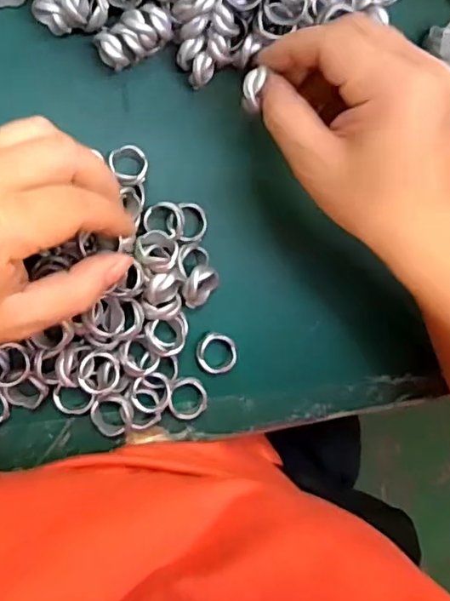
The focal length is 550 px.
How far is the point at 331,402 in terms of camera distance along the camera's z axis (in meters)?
0.35

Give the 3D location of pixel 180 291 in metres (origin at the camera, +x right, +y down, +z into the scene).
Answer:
(-0.025, -0.006, 0.302)

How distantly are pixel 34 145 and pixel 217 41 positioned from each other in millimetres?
125

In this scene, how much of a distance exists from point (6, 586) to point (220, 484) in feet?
0.37

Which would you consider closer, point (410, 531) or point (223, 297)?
point (223, 297)

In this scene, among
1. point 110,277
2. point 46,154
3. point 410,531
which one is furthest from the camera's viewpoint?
point 410,531

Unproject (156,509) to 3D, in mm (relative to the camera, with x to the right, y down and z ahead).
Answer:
(-33, 94, 263)

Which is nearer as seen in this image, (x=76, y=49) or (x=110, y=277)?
(x=110, y=277)

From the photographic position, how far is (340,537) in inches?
10.55

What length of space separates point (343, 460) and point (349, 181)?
12.40 inches

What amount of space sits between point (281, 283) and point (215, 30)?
0.487 feet

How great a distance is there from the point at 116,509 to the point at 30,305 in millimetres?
104

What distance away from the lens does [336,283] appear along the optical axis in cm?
34.3

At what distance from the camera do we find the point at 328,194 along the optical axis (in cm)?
24.8

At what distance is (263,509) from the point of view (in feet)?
0.90

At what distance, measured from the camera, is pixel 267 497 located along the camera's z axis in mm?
284

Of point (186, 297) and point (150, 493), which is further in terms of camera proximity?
point (186, 297)

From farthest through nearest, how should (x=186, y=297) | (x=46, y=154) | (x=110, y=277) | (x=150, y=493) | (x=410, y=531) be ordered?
(x=410, y=531), (x=186, y=297), (x=150, y=493), (x=110, y=277), (x=46, y=154)

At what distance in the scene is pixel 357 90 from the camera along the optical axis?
224mm

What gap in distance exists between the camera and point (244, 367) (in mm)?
331

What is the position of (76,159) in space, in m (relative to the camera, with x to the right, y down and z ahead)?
(-0.061, -0.058, 0.214)

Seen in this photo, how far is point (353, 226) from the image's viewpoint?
0.841ft
